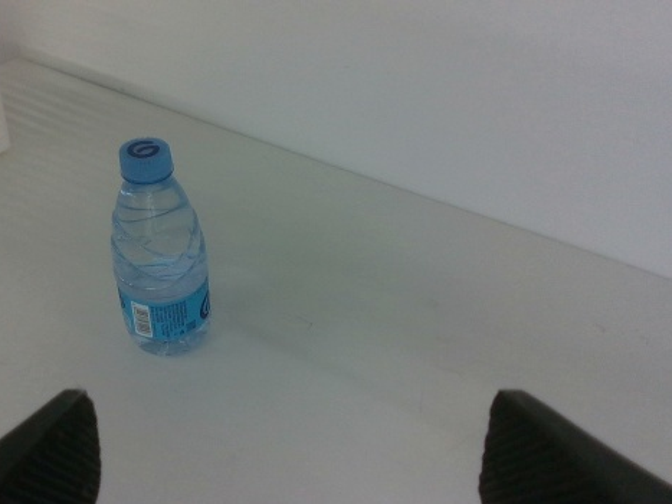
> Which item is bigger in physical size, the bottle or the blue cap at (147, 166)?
bottle
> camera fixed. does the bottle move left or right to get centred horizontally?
right
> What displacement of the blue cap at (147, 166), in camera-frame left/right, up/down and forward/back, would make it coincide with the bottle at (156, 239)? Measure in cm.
right: 0.1, down: 4.3, forward: 2.7
